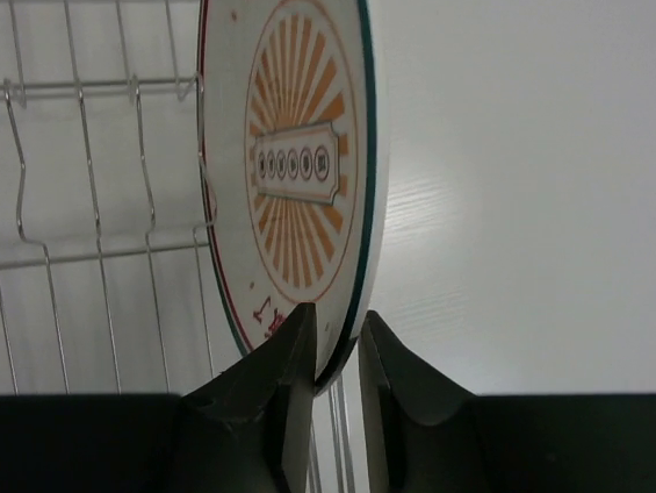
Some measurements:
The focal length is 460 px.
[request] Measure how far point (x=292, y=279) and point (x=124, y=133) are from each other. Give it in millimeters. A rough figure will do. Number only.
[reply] 210
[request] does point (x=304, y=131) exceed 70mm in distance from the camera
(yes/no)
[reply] Yes.
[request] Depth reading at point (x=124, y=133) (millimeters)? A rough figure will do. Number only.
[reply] 315
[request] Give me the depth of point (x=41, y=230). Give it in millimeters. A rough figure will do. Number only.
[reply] 306
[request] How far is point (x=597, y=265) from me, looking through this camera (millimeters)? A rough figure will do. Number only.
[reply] 392
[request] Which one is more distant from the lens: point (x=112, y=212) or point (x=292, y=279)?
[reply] point (x=112, y=212)
